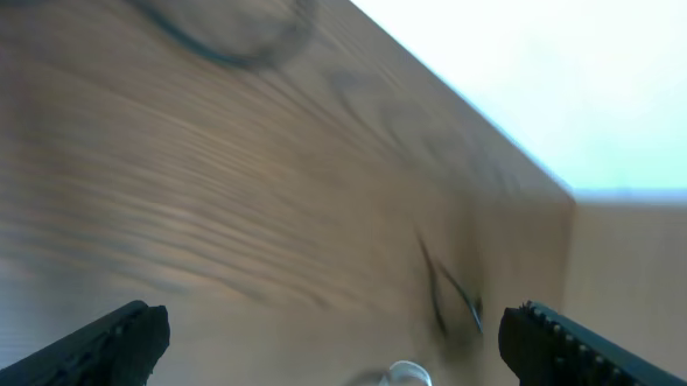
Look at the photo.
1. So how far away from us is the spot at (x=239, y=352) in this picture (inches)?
14.1 inches
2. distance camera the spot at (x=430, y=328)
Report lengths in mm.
577 millimetres
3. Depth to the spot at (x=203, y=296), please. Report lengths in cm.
33.2 centimetres
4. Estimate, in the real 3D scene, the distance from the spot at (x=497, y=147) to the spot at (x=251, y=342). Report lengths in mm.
563 millimetres
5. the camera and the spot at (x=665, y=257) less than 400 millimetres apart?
no
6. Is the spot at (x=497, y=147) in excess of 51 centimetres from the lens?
yes
